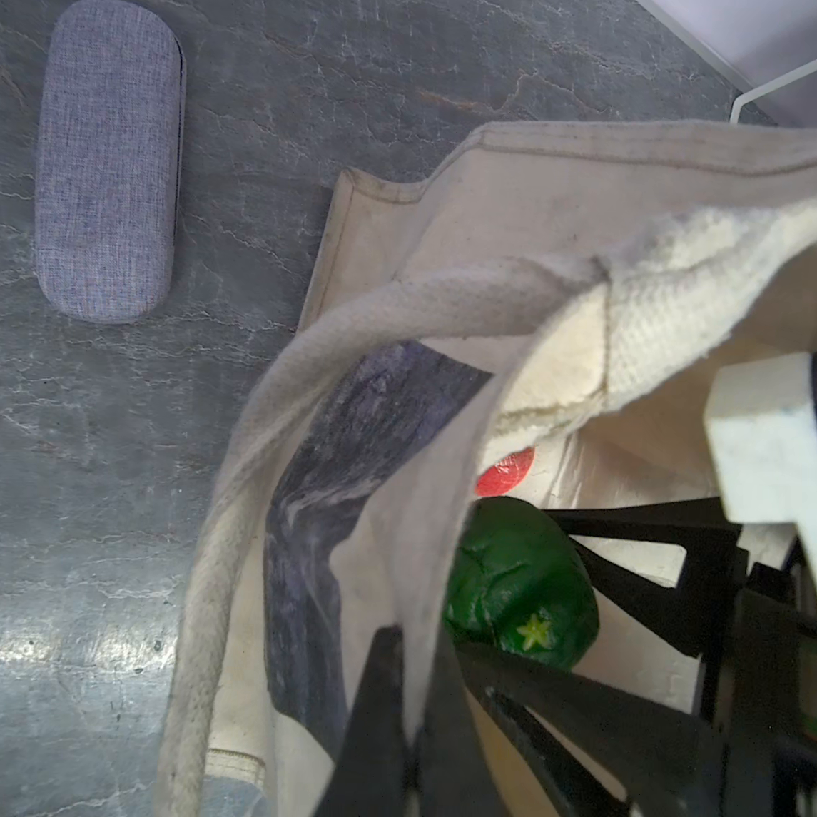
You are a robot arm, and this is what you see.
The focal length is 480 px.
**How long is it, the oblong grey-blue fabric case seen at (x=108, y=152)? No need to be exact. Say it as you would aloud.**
Sixteen centimetres.

